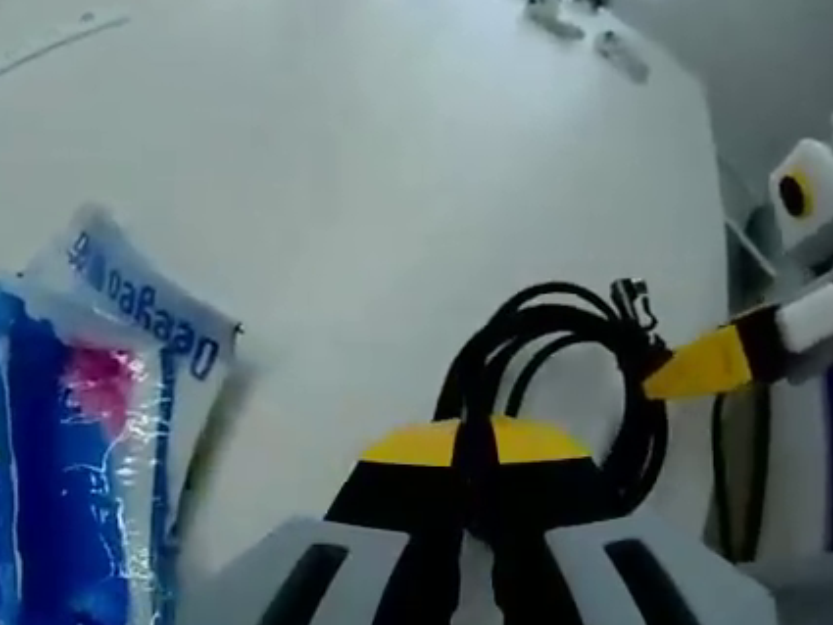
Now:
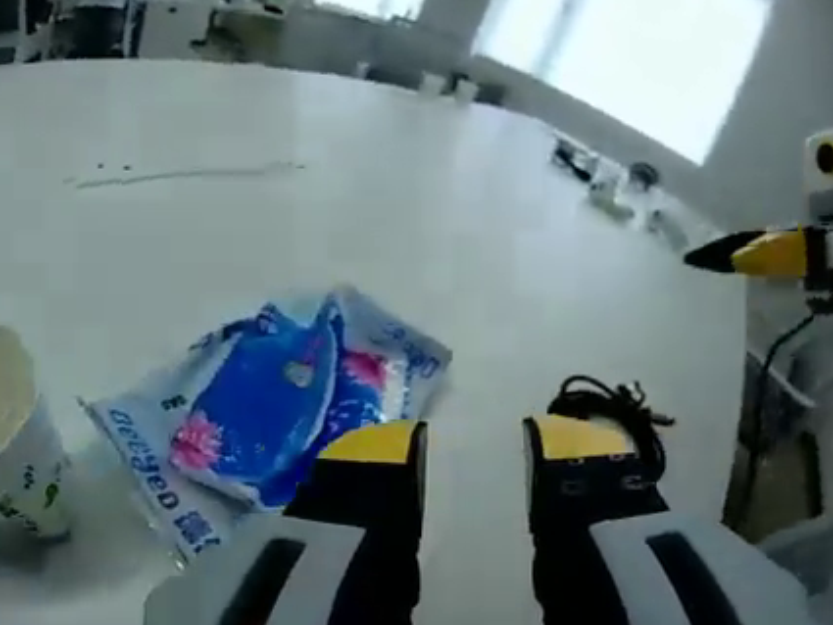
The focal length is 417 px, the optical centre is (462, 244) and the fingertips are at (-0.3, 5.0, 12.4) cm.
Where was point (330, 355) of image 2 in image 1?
[5, 395]
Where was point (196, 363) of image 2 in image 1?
out of view
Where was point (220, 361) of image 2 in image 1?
out of view
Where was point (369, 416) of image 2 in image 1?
[97, 489]
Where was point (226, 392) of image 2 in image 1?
out of view
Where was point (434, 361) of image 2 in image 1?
[209, 343]
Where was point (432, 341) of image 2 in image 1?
[202, 307]
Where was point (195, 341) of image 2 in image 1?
out of view
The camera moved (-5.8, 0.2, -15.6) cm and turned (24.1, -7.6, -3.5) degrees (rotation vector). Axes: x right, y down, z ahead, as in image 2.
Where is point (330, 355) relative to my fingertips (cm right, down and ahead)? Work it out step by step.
Same point in image 1: (5, 395)
Lens distortion: too large to triangulate
Depth ~ 20.5 cm
Right of the camera ~ -6.9 cm
Down from the camera ~ 5.8 cm
Offset = (right, down, depth) - fingertips = (-6.9, 5.8, 20.5) - (-0.3, 5.0, 12.4) = (-6.6, 0.8, 8.1) cm
Between the fingers? no
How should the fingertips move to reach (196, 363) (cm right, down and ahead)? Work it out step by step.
Same point in image 1: out of view, so can't triangulate
Depth ~ 19.8 cm
Right of the camera ~ -15.4 cm
Down from the camera ~ 6.9 cm
Offset = (right, down, depth) - fingertips = (-15.4, 6.9, 19.8) - (-0.3, 5.0, 12.4) = (-15.1, 1.9, 7.4) cm
Between the fingers? no
